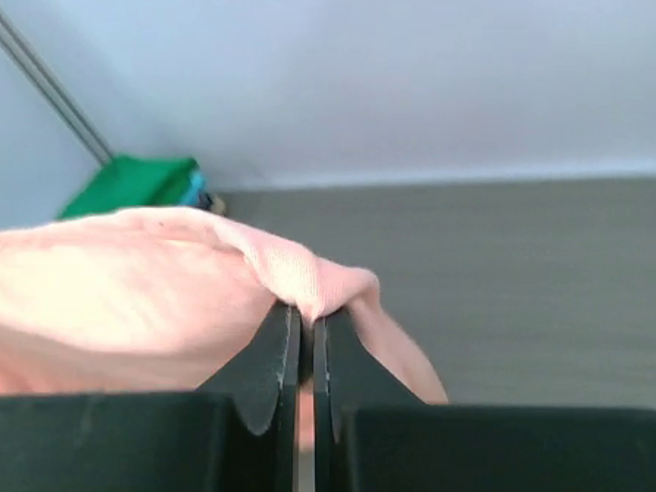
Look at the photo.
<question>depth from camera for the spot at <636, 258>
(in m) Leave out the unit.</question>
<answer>0.686</answer>
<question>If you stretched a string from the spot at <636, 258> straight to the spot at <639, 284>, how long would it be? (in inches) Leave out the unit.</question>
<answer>1.5</answer>
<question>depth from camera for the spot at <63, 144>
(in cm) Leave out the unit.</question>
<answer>104.1</answer>
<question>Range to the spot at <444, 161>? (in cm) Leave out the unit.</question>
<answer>87.5</answer>
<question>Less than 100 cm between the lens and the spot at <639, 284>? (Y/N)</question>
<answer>Y</answer>
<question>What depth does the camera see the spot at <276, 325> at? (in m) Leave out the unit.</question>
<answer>0.118</answer>
